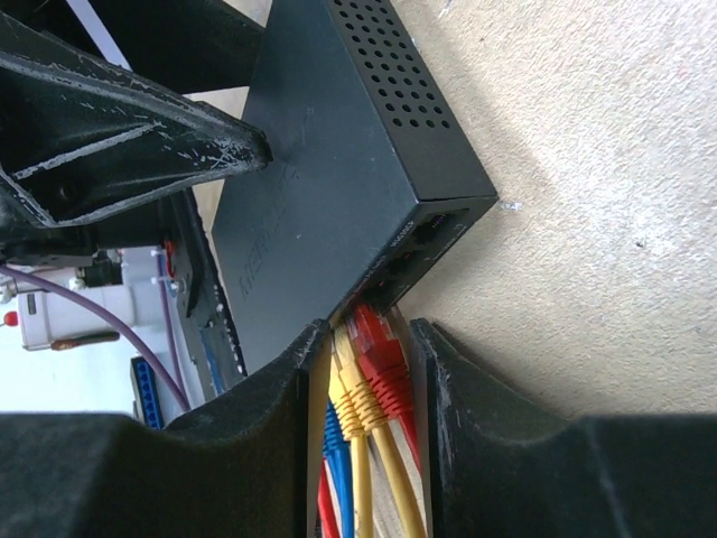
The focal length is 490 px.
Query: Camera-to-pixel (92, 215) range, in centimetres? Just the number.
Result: 17.5
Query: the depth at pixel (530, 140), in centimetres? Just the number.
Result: 10.9
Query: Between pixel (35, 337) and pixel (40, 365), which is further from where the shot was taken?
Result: pixel (40, 365)
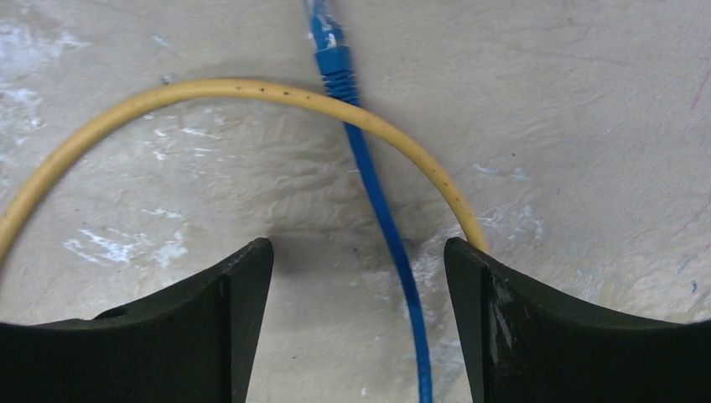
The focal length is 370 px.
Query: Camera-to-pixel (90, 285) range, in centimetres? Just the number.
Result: 14.8
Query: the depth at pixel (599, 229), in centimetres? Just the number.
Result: 17.4
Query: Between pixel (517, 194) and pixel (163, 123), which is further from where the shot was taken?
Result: pixel (517, 194)
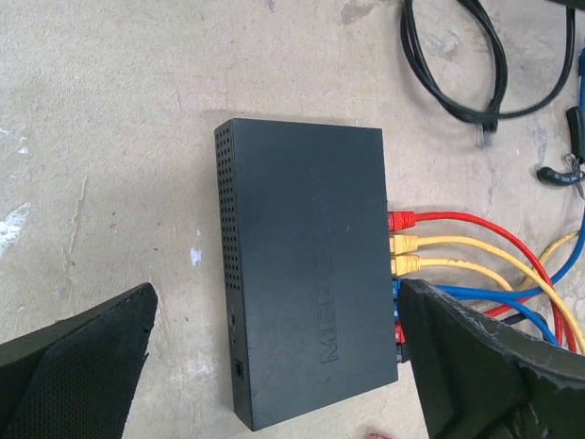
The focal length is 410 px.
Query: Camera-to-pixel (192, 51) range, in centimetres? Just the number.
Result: 21.9
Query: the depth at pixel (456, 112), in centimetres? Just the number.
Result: 31.3
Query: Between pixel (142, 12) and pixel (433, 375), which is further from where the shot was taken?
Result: pixel (142, 12)
